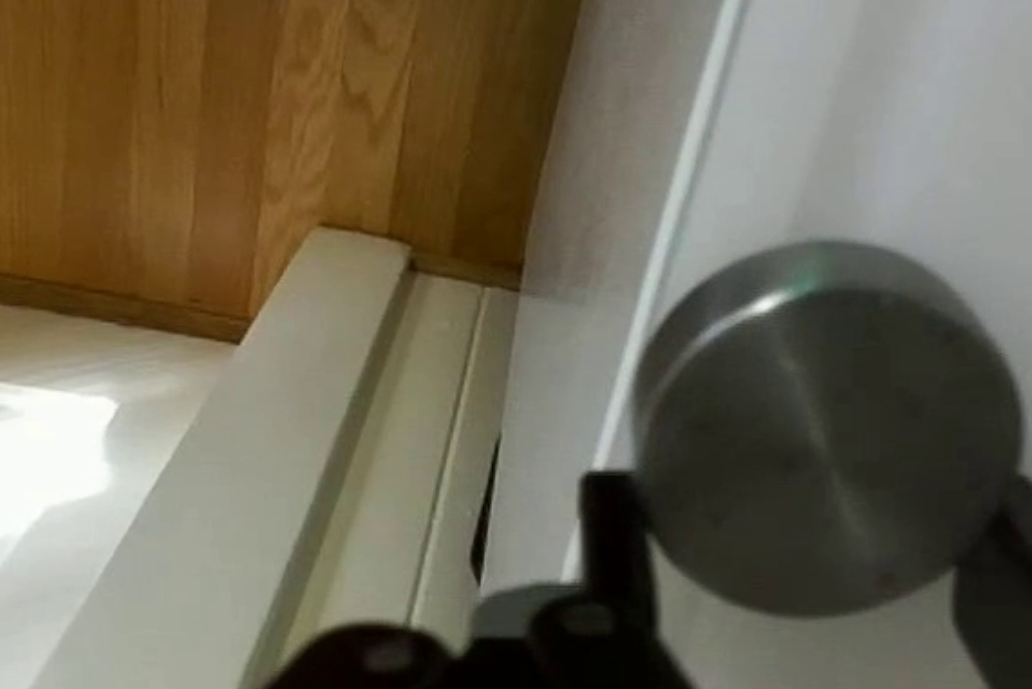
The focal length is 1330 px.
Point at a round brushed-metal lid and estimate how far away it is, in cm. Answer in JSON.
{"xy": [825, 415], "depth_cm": 14.9}
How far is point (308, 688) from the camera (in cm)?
11.3
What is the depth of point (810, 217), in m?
0.15
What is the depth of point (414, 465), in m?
0.86
